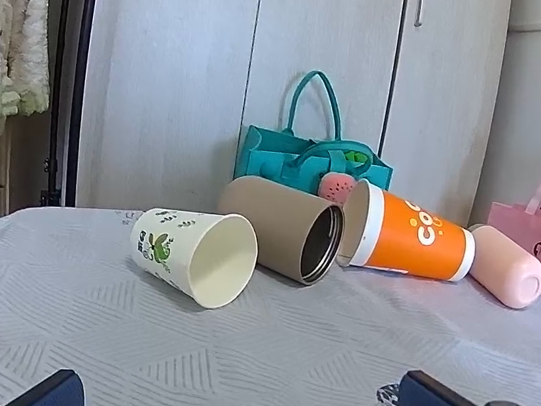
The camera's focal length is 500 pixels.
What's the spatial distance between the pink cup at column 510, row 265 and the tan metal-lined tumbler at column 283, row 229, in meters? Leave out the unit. 0.245
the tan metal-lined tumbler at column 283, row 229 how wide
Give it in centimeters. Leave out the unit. 7.2
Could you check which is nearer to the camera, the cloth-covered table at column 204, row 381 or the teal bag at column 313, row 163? cloth-covered table
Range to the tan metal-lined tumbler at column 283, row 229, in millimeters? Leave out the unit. 404
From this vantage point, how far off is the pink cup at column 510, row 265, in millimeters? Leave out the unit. 446
